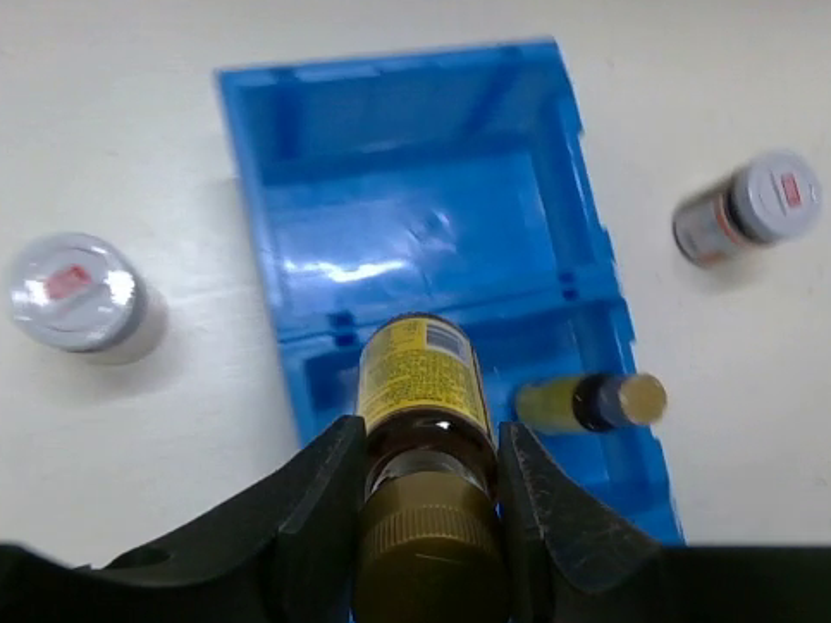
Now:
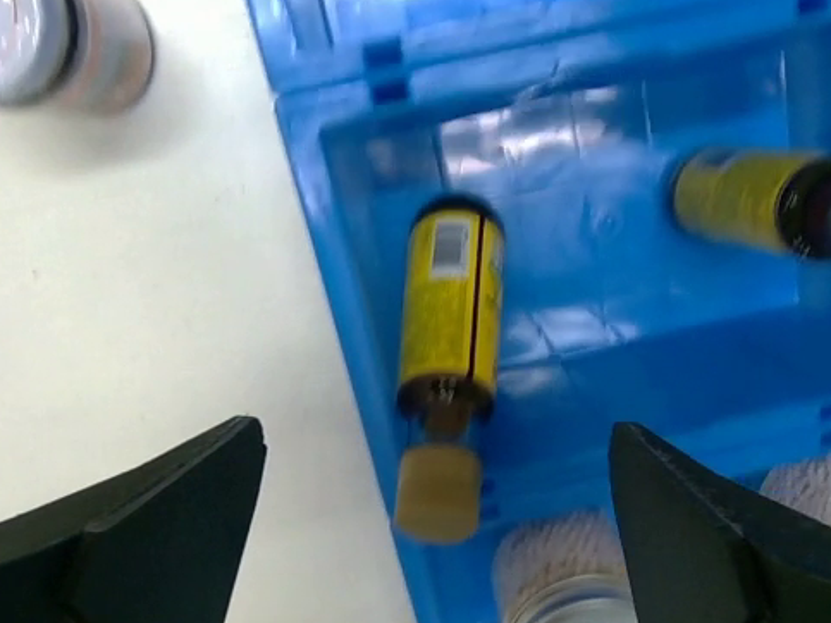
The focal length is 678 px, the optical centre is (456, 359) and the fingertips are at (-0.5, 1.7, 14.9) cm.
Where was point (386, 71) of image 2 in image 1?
[343, 329]
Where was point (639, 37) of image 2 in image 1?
[482, 311]
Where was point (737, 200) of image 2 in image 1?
[552, 402]
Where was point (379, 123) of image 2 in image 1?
[339, 357]
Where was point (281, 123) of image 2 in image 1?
[280, 357]
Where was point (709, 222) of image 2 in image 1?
[540, 420]
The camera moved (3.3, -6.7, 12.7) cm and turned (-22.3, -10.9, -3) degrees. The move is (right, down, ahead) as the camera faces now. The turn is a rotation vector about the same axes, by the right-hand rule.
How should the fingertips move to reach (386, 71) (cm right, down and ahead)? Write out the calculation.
Match in image 1: (343, 329)
Lens distortion: small
Without the rotation = (343, 329) rotated by (22.3, 10.9, 3) degrees = (479, 44)
Parallax in x = 479 − 386 = 93 px
Pixels from centre = 479 − 456 = 23 px
Depth = (focal length × move right − pixels from centre × move ahead) / parallax = (678 × 3.3 − 23 × 12.7) / 93 = (2237.4 − 292.1) / 93 = 1945.3 / 93 = 20.9 cm
Right of the camera = (x − centre x) × depth / focal length = (386 − 456) × 20.9 / 678 = -2.2 cm
Down from the camera = (y − centre y) × depth / focal length = (71 − 359) × 20.9 / 678 = -8.9 cm
Offset = (right, down, depth) − fingertips = (-2.2, -8.9, 20.9) − (-0.5, 1.7, 14.9) = (-1.7, -10.6, 6.0) cm
Between the fingers? no
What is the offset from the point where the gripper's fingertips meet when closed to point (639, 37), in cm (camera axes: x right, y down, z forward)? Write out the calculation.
Match in image 1: (482, 311)
Lens distortion: small, but the point shifts too little to triangulate reliably
Depth by eye ≈ 20.9 cm
Right of the camera = (x − centre x) × depth / focal length = (639 − 456) × 20.9 / 678 = 5.6 cm
Down from the camera = (y − centre y) × depth / focal length = (37 − 359) × 20.9 / 678 = -9.9 cm
Offset = (right, down, depth) − fingertips = (5.6, -9.9, 20.9) − (-0.5, 1.7, 14.9) = (6.1, -11.6, 6.0) cm
Between the fingers? no
